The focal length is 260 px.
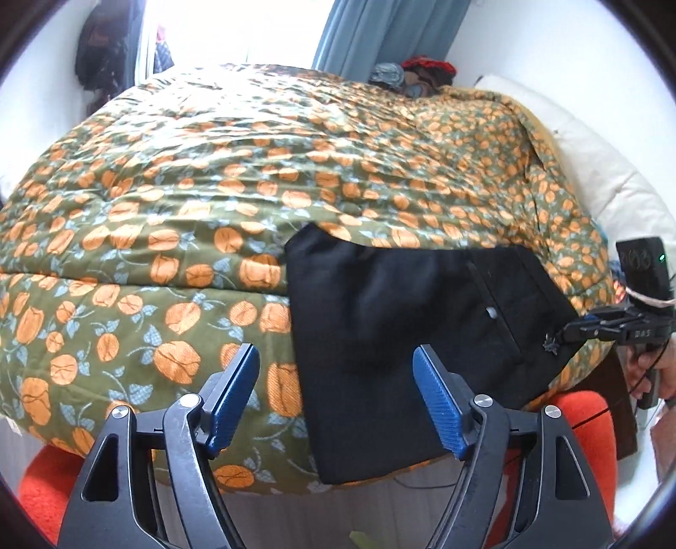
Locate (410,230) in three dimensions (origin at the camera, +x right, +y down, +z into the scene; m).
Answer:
(0.129, -0.082, 0.421)

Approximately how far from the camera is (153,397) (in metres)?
0.159

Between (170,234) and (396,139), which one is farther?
(396,139)

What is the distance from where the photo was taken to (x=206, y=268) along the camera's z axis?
0.260m

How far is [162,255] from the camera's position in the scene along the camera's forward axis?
25.1 centimetres

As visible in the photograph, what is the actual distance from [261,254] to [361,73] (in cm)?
224.1

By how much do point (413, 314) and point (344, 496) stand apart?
22.42 inches

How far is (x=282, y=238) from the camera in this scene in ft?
1.049

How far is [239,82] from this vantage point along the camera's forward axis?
791 mm

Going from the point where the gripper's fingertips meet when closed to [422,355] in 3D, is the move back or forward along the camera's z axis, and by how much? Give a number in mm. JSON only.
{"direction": "back", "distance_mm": 26}

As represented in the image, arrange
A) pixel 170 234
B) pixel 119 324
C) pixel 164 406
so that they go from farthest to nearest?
1. pixel 170 234
2. pixel 119 324
3. pixel 164 406

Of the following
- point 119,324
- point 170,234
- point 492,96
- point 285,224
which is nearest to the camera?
point 119,324

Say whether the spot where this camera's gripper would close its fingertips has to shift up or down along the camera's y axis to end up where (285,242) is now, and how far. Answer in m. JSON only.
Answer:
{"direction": "up", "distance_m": 0.081}

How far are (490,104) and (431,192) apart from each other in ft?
3.093

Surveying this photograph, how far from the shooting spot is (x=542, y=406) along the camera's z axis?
0.290 m

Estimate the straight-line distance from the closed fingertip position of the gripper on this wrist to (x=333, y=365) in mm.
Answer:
99

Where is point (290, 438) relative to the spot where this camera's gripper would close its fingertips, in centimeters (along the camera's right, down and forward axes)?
(-3.5, 9.3, 4.9)

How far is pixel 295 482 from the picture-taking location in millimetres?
166

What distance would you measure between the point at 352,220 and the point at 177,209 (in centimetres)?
26.0

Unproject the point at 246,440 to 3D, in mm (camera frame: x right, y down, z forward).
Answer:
(-69, 126, 168)

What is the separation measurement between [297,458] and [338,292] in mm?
168

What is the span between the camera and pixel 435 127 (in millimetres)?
951

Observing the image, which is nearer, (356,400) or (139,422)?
(139,422)

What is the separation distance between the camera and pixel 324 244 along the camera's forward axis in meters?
0.323

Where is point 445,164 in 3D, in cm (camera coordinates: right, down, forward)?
(36.7, -38.1, 74.7)

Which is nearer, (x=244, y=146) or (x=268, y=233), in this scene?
(x=268, y=233)

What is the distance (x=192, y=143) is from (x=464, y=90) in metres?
1.556
